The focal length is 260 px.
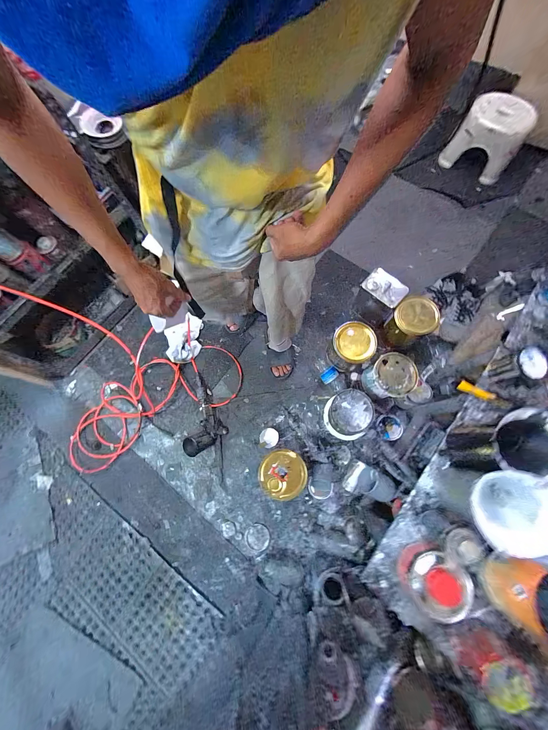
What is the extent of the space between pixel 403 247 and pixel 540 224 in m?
0.54

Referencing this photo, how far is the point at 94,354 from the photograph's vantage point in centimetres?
124.8

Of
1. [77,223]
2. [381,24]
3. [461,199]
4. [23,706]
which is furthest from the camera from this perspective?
[461,199]

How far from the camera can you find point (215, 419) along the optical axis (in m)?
1.14

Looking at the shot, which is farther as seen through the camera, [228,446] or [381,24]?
[228,446]

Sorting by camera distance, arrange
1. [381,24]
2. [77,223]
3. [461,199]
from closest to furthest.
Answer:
[381,24] < [77,223] < [461,199]

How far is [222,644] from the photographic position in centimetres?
91.9

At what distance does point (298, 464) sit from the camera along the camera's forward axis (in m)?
0.90

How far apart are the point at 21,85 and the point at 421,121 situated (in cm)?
47.0

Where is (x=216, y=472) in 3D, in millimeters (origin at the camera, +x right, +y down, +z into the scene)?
(-240, 446, 1099)

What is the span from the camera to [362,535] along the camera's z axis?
88.3 centimetres

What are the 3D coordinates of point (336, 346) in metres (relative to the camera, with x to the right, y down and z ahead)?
(0.236, -0.069, 0.995)

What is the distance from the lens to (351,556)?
0.85m

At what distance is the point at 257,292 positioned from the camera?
780 mm

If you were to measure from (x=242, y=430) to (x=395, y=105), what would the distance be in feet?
3.42

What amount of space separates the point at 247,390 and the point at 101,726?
123.1 cm

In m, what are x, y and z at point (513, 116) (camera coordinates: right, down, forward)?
(1.160, -1.207, 1.280)

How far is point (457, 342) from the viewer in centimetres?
106.3

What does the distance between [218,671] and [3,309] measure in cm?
141.0

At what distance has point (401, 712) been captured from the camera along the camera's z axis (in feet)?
1.90

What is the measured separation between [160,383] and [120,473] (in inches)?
16.00

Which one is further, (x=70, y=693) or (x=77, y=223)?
(x=70, y=693)

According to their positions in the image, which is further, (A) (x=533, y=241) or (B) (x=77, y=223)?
(A) (x=533, y=241)
